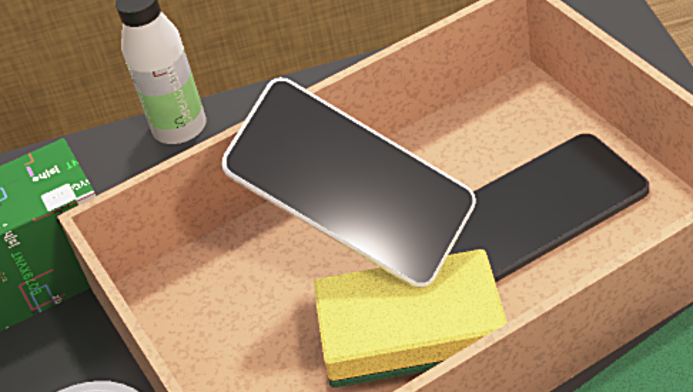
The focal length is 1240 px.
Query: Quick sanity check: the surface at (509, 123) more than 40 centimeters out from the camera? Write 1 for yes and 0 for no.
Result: 1
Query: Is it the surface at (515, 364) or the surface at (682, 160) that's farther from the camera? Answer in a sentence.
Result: Of the surface at (515, 364) and the surface at (682, 160), the more remote from the camera is the surface at (682, 160).
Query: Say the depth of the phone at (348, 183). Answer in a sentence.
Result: In this image, the depth of the phone at (348, 183) is roughly 76.3 centimeters.
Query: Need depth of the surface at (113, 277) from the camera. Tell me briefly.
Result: The depth of the surface at (113, 277) is 85.6 centimeters.
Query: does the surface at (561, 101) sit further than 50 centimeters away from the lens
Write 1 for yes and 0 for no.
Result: 1
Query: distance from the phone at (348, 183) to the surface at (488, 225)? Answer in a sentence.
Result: A string stretched from the phone at (348, 183) to the surface at (488, 225) would measure 11.9 centimeters.
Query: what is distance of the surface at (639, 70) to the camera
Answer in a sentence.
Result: Along the camera's viewing axis, the surface at (639, 70) is 82.2 centimeters out.
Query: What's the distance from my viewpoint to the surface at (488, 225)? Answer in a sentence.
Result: From the viewpoint of this photo, the surface at (488, 225) is 82.9 centimeters away.
